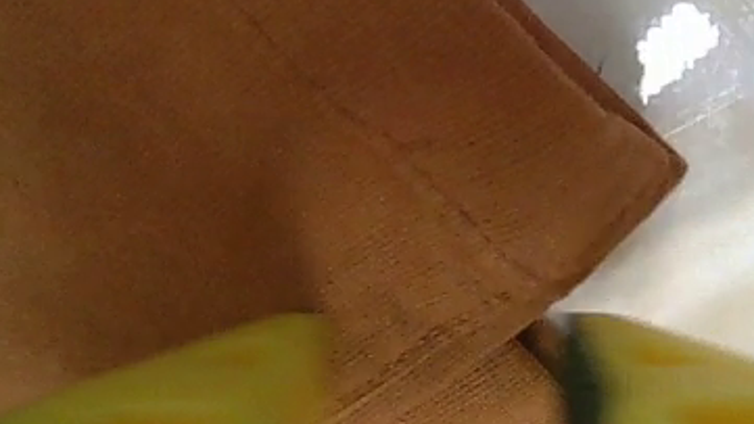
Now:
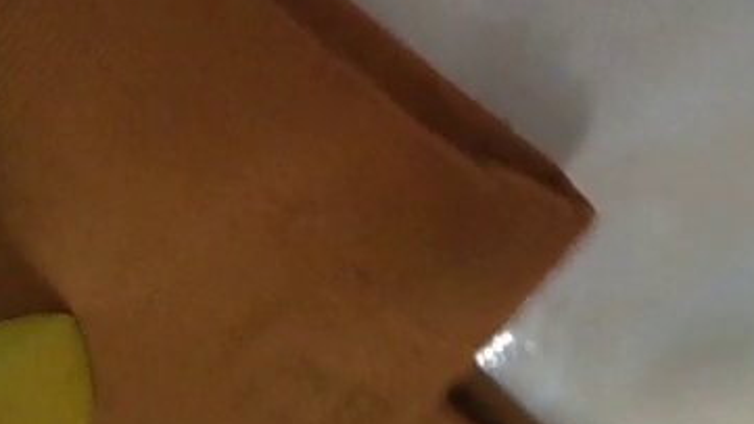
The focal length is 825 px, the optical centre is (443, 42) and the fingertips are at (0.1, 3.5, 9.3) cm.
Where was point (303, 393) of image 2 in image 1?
[385, 327]
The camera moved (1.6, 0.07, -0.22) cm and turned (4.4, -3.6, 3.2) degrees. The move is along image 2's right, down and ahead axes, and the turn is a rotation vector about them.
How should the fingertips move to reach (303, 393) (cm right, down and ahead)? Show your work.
In image 1: (385, 327)
Lens distortion: small
Corrected for the turn = (385, 327) rotated by (-4.4, 3.6, -3.2) degrees = (454, 401)
Parallax in x = 454 - 303 = 151 px
Pixels from centre = 454 - 443 = 11 px
Depth = (focal length * move right - pixels from centre * move ahead) / parallax = (825 * 1.6 - 11 * (-0.22)) / 151 = (1320 - (-2.42)) / 151 = 1322.42 / 151 = 8.8 cm
Right of the camera = (x - centre x) * depth / focal length = (303 - 443) * 8.8 / 825 = -1.5 cm
Down from the camera = (y - centre y) * depth / focal length = (393 - 42) * 8.8 / 825 = 3.7 cm
Offset = (right, down, depth) - fingertips = (-1.5, 3.7, 8.8) - (0.1, 3.5, 9.3) = (-1.6, 0.2, -0.5) cm
If I closed now, would that point be between the fingertips? yes
